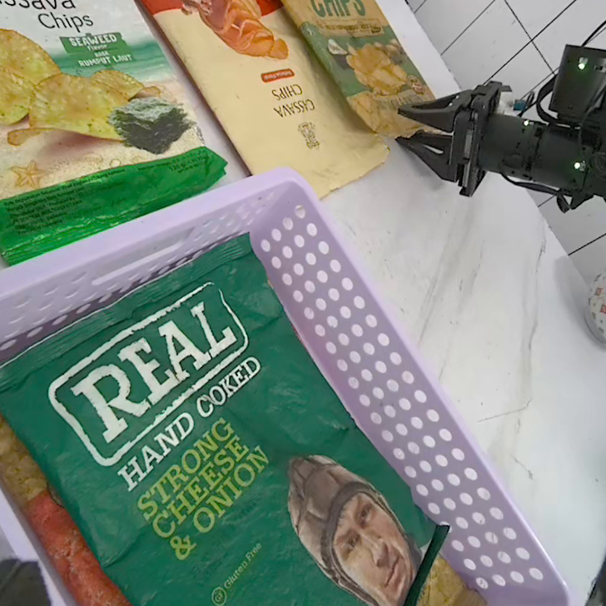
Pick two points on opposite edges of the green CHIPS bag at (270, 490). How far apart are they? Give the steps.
Real span ≈ 16.9 cm
Endpoints: (123, 590), (359, 430)
Span in the image = √((359 − 123)² + (590 − 430)²) = 285 px
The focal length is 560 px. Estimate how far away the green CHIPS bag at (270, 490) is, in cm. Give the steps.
Depth = focal length × real span ÷ span in the image = 560 × 16.9 ÷ 285 = 33.2 cm
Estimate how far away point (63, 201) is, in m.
0.359
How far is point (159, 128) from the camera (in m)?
0.427
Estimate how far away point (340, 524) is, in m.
0.328
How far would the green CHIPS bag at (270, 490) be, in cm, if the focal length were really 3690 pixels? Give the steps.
Depth = focal length × real span ÷ span in the image = 3690 × 16.9 ÷ 285 = 218.8 cm
